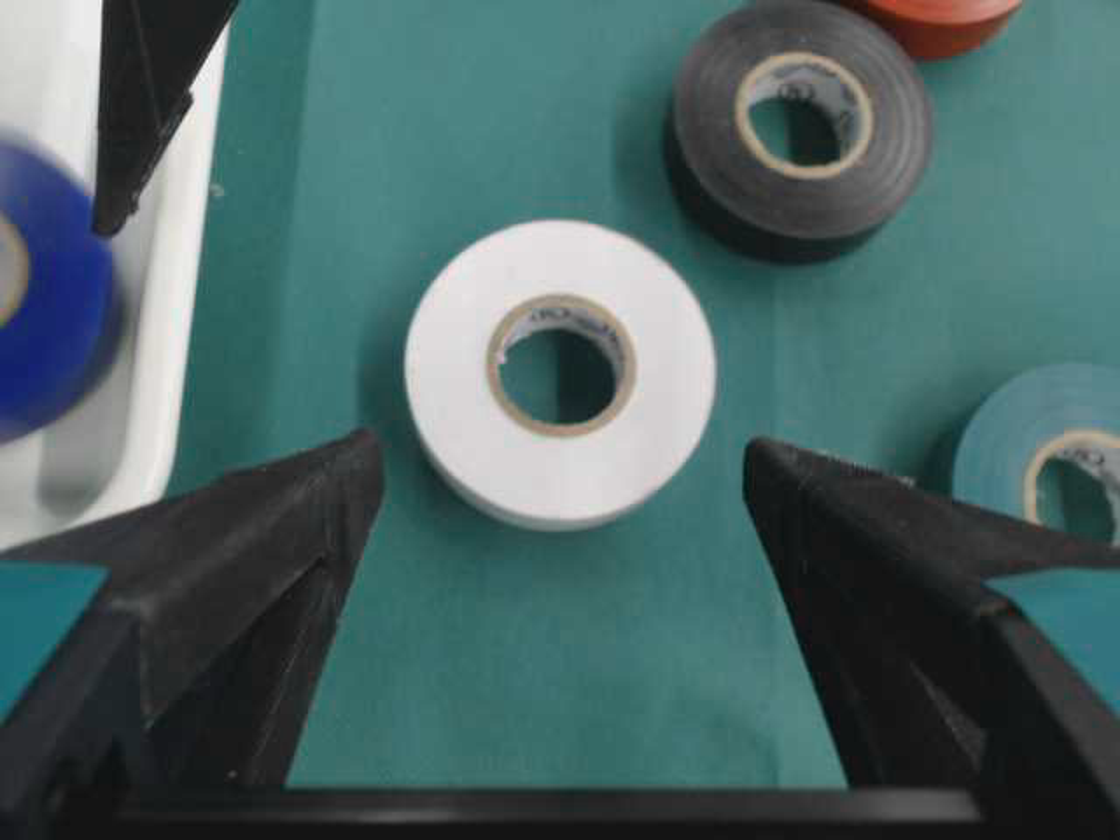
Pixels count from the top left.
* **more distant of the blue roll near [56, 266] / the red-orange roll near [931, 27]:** the red-orange roll
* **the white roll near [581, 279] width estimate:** 7.6 cm
